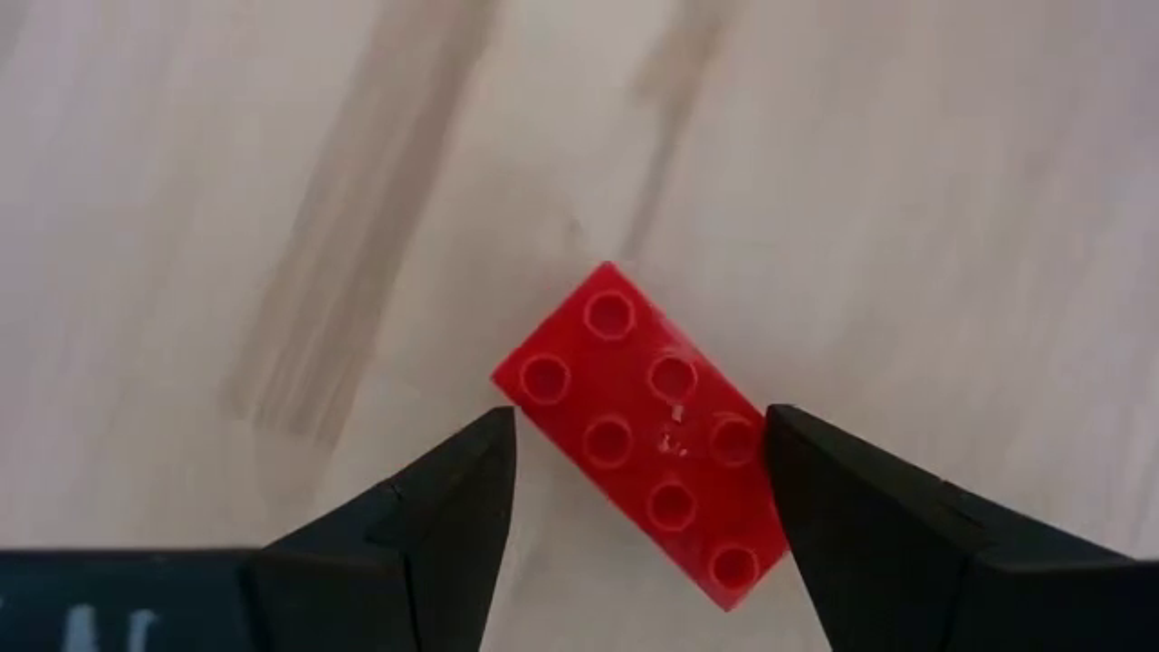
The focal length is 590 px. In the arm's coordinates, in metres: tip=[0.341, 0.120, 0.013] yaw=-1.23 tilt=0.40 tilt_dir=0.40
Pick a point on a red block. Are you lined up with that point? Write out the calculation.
Red block: pixel (609, 379)
Where the gripper would land: (640, 429)
Offset right in the picture ≈ -0.006 m
Offset up in the picture ≈ 0.009 m
Picture right, in the arm's axes = (cos(yaw), sin(yaw)) = (cos(-1.23), sin(-1.23)) = (0.334, -0.942)
Picture up, in the arm's axes = (-sin(yaw), cos(yaw)) = (0.942, 0.334)
Move = offset right · picture right + offset up · picture up = -0.006 · (0.334, -0.942) + 0.009 · (0.942, 0.334) = (0.006, 0.009) m
Target = tip + move = (0.341, 0.120) + (0.006, 0.009) = (0.347, 0.129) m
Length of the move = √(0.006² + 0.009²) = 0.011 m
Lined up (within 0.02 m)? 0.011 < 0.02, so yes
